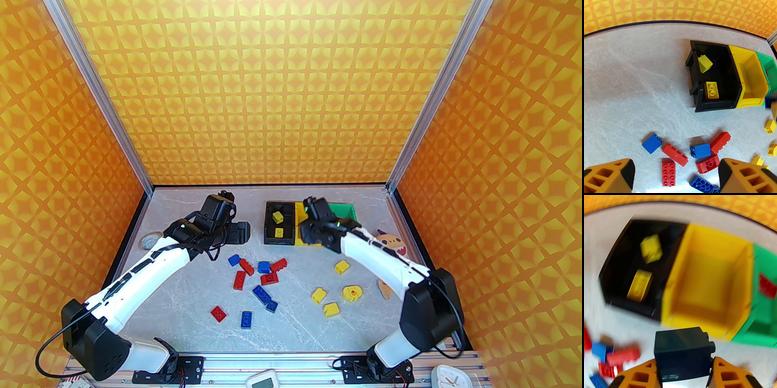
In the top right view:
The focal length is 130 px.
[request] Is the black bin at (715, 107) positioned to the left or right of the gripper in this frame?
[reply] Right for the black bin at (715, 107).
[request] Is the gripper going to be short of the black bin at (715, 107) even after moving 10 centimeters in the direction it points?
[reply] yes
